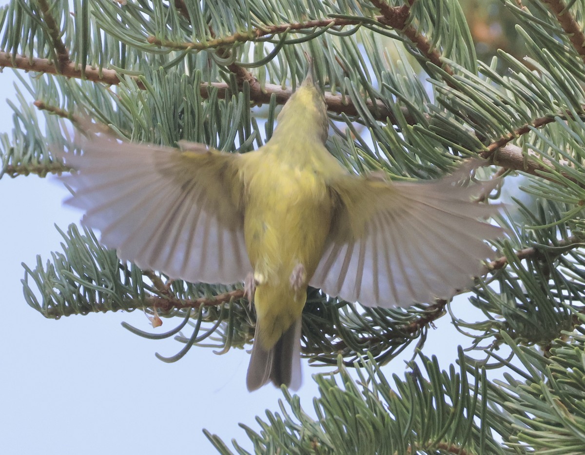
Relative to the camera, the yellow warbler at (280, 225) sits at a depth of 38.6 centimeters.
Measured across, the yellow warbler at (280, 225) comes to 18.2 centimeters.
The distance from the camera to the conifer branch at (222, 87) comes out to 39.6 centimeters.
The depth at the brown branch at (255, 34) is 33.2 centimeters.
